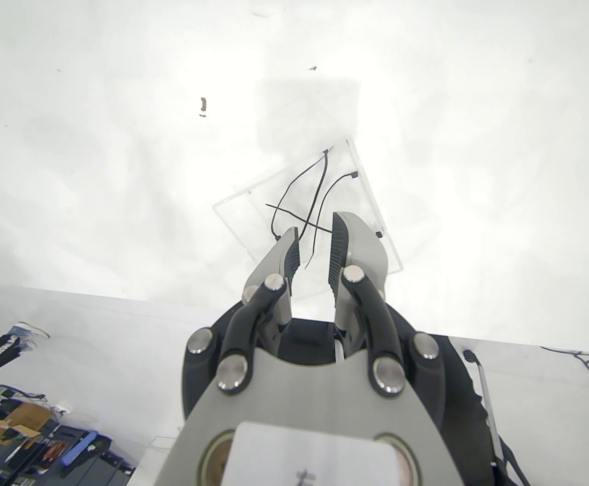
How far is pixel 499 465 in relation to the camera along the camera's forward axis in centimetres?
63.6

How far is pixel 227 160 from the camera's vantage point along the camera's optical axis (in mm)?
156

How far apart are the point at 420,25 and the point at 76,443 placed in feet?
17.480

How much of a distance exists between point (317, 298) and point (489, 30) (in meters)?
0.227

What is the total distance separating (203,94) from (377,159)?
125 mm

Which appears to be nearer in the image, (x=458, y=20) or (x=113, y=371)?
(x=458, y=20)

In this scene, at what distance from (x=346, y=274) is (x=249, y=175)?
11.3 cm

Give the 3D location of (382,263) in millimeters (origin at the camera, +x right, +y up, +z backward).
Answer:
(33, -17, -98)

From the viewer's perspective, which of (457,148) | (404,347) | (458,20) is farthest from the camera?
(457,148)

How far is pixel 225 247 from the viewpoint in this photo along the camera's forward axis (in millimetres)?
198

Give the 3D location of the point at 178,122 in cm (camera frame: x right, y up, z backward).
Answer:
(-9.6, 7.5, -14.6)

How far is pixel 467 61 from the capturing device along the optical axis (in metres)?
0.113

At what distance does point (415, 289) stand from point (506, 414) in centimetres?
228.9

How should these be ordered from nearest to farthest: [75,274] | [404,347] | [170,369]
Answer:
[404,347] < [75,274] < [170,369]

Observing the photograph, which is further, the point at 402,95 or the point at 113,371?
the point at 113,371

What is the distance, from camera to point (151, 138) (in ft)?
0.506

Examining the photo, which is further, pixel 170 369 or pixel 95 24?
pixel 170 369

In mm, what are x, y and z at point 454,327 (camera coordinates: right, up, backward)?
(148, -104, -214)

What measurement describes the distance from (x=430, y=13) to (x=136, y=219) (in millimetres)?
264

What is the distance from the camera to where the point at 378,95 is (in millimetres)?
125

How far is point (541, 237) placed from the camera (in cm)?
15.7

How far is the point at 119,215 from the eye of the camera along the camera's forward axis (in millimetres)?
193

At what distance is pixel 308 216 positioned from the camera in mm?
170
